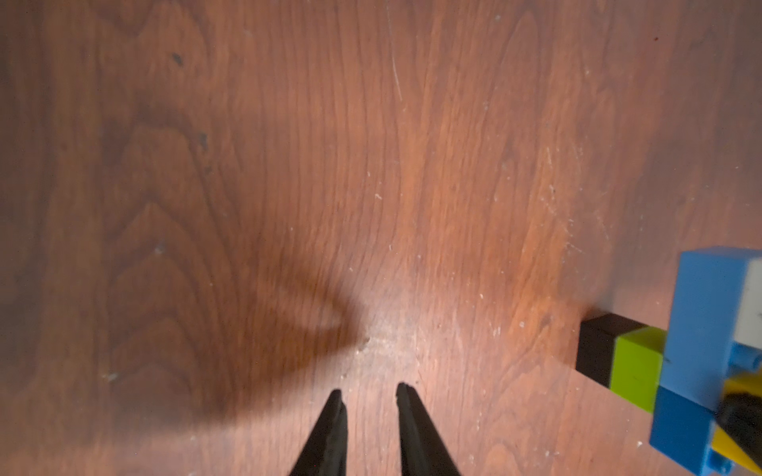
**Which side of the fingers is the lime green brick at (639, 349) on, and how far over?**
5 in to the right

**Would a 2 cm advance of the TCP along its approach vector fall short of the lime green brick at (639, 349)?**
yep

